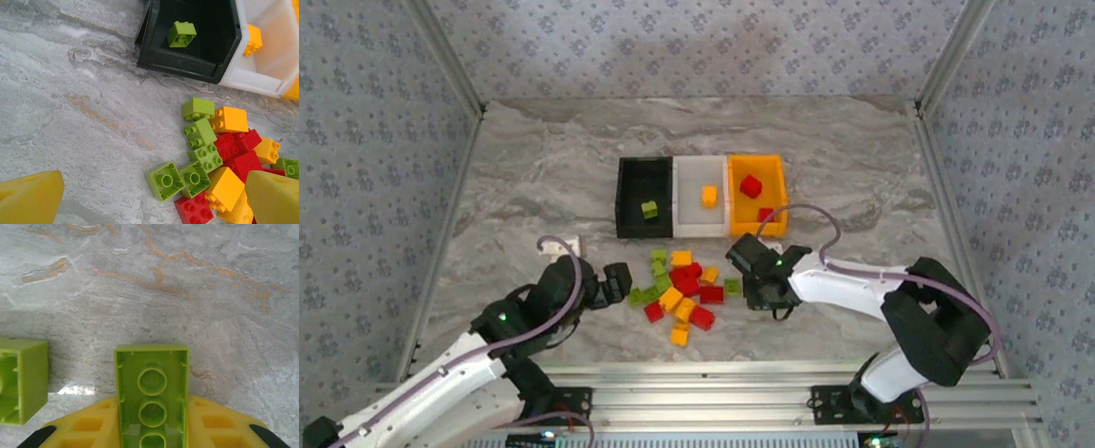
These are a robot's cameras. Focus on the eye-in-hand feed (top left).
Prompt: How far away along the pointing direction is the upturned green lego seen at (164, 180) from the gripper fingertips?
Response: 3.4 in along the approach axis.

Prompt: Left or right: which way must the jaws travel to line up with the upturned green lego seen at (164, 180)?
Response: Right, judging by the image.

